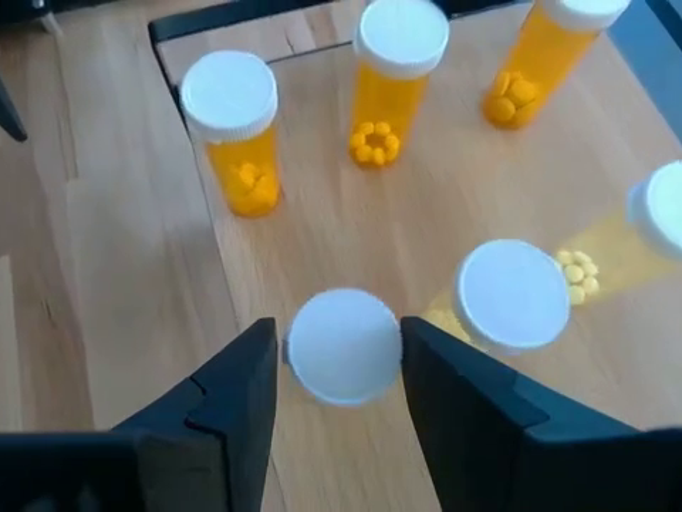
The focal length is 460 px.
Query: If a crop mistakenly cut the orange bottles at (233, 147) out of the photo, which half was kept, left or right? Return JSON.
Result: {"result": "right"}
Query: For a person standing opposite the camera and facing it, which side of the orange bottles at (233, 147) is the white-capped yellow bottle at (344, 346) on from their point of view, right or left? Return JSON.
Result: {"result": "left"}
